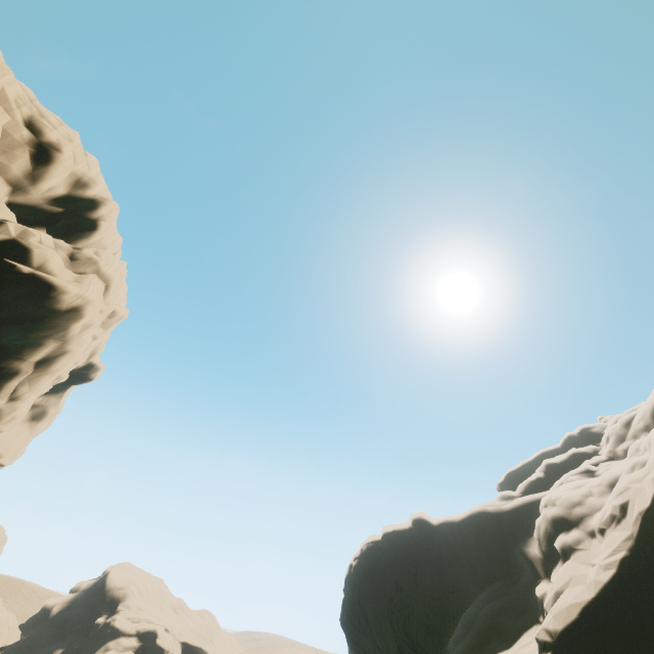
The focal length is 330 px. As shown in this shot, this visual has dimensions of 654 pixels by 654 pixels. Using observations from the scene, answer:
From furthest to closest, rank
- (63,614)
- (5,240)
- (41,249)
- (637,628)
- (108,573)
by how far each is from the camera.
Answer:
(108,573), (63,614), (41,249), (5,240), (637,628)

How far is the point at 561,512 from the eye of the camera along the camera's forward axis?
24.5 m

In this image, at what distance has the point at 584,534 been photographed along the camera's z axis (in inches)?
847

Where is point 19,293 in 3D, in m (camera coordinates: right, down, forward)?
(-19.38, -2.10, 20.64)

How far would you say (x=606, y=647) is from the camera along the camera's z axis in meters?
14.8

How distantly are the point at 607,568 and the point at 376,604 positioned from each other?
25604 millimetres

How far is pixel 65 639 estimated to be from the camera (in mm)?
62844

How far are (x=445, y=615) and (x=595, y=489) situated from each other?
723 inches

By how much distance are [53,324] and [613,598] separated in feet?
121

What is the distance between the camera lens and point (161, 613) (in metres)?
69.6

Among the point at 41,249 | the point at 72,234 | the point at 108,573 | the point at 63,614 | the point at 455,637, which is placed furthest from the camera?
the point at 108,573

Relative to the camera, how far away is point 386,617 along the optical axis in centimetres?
3300

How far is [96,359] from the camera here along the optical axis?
3831 centimetres

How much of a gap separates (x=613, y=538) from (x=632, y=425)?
1858cm

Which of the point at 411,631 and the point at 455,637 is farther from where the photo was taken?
the point at 411,631

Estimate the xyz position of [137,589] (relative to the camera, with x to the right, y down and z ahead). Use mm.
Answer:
(-42317, 58514, 73000)

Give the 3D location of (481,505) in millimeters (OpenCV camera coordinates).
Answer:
(15431, 17774, 32594)

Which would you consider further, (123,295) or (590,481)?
(123,295)

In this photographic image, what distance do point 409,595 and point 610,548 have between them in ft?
73.4

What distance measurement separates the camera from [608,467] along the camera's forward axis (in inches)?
1159

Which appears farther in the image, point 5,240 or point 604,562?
point 5,240

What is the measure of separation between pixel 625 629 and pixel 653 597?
7.23ft

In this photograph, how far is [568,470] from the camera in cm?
3544
